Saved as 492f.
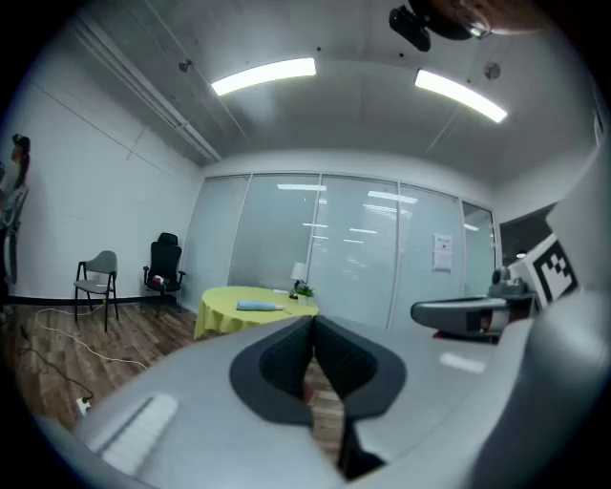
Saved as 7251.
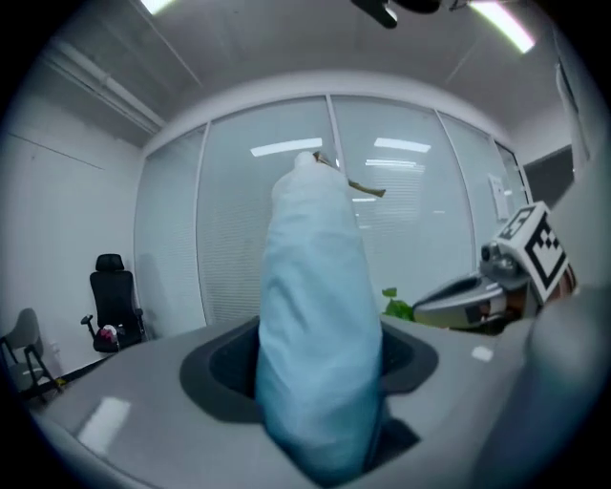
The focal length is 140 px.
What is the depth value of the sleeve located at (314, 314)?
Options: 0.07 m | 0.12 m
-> 0.07 m
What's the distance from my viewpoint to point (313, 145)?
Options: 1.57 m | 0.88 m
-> 0.88 m
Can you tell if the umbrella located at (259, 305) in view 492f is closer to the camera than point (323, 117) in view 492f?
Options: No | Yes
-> Yes
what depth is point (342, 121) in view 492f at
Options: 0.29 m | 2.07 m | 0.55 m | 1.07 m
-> 2.07 m
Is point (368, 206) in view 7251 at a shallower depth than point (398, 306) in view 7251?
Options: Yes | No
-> No
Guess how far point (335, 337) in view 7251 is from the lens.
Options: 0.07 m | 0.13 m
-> 0.07 m
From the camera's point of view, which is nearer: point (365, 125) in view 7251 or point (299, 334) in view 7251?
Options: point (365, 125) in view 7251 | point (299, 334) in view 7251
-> point (299, 334) in view 7251
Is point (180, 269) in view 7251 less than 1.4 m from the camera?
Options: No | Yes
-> Yes
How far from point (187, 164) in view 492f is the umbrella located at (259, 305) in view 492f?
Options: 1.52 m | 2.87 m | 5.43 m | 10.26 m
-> 2.87 m
